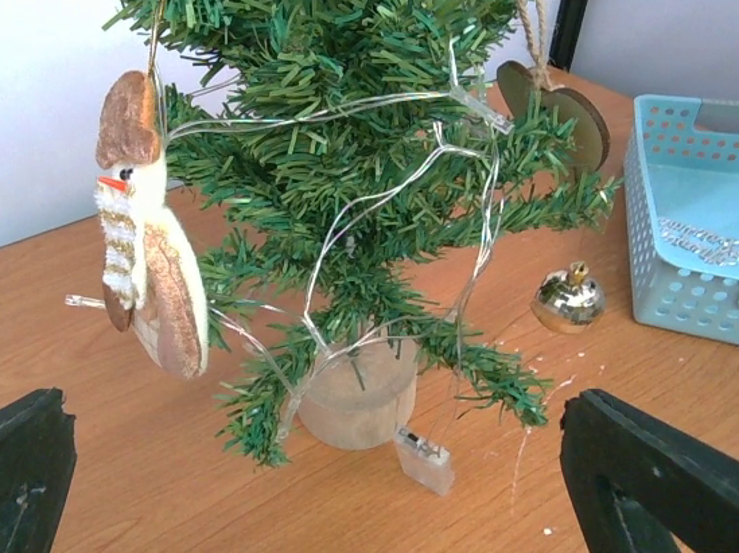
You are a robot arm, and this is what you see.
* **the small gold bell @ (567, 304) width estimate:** 3.8 centimetres
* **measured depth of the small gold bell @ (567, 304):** 29.2 centimetres
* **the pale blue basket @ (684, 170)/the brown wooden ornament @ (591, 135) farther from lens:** the pale blue basket
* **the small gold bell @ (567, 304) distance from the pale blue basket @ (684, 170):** 44.5 centimetres
